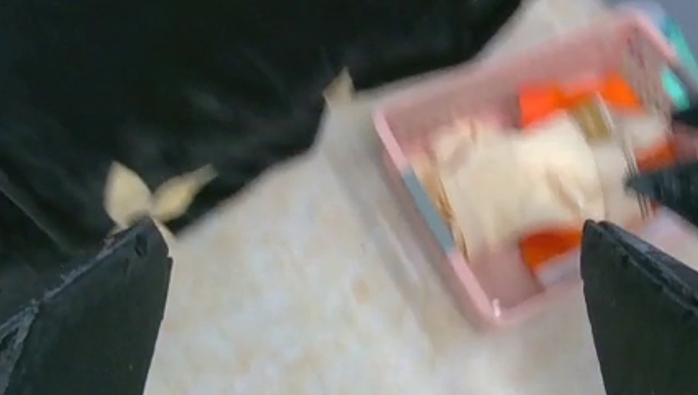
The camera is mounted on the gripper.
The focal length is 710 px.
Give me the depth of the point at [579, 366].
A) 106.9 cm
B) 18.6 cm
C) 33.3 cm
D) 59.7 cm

D)

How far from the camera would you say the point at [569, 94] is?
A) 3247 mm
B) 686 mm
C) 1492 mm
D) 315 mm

B)

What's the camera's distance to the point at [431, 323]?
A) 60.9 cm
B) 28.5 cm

A)

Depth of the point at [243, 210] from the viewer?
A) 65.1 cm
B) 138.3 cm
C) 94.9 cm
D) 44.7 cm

A)

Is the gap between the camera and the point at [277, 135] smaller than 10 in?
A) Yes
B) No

B)

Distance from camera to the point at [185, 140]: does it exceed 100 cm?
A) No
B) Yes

A)

